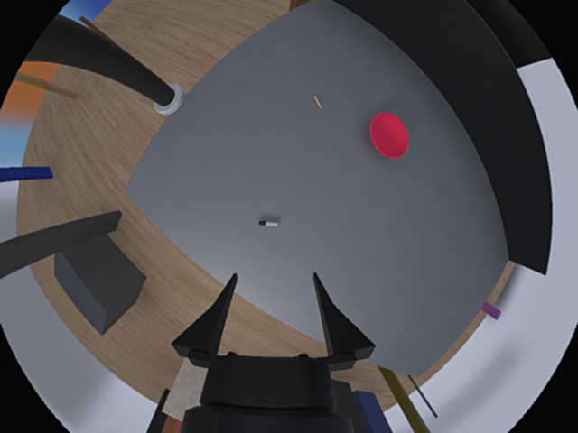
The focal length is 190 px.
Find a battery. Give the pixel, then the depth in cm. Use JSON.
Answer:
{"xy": [268, 223], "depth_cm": 44.5}

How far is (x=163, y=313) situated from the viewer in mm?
1404

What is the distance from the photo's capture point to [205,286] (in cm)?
138.3

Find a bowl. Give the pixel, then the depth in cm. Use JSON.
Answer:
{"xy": [389, 135], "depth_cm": 43.7}

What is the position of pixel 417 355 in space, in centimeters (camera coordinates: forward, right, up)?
(61.5, 63.7, -69.1)

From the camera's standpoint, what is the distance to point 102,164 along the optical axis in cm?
113.4

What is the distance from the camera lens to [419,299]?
0.54 metres

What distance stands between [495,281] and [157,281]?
251.6cm

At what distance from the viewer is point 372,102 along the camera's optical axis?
0.42 meters

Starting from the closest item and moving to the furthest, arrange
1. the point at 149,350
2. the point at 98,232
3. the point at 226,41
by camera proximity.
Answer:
1. the point at 98,232
2. the point at 226,41
3. the point at 149,350

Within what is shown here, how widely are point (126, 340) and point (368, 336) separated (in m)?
2.79

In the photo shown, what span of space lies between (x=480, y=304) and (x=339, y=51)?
1.39m

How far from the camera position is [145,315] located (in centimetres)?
139.8

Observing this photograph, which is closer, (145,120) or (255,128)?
(255,128)

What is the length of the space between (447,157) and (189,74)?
175.5 cm

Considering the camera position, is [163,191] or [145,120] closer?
[163,191]

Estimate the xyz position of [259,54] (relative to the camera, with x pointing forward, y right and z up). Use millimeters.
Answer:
(380, -79, 435)

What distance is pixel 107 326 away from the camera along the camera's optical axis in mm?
831

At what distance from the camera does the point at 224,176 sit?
430 millimetres
